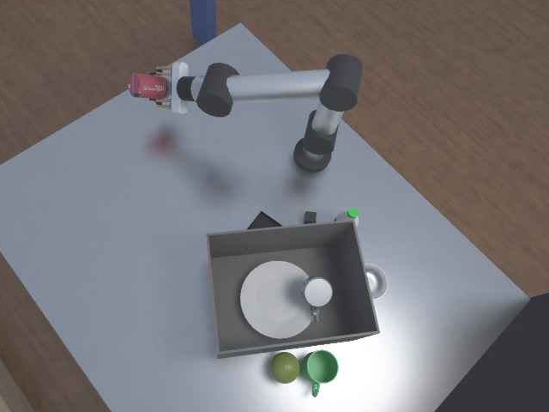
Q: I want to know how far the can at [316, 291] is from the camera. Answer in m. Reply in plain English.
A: It's 1.15 m away.
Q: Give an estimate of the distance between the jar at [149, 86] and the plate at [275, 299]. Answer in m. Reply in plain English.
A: I get 0.75 m.
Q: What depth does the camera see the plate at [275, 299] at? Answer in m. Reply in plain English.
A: About 1.23 m.
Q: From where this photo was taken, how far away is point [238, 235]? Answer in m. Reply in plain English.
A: The camera is 1.10 m from point [238, 235].
